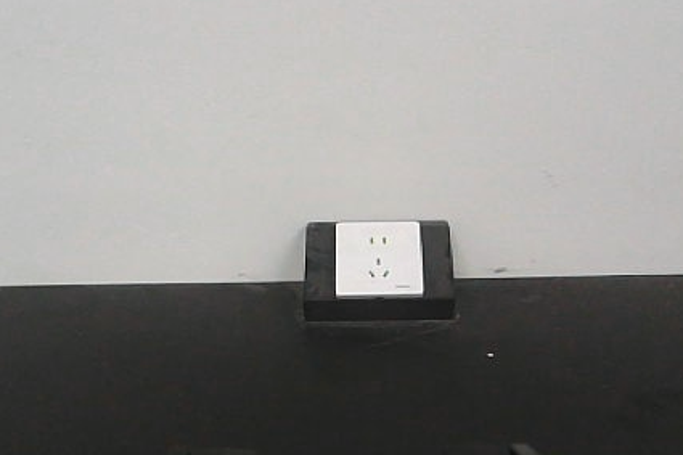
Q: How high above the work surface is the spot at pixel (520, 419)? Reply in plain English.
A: Measured up from the work surface, the spot at pixel (520, 419) is at 0 millimeters.
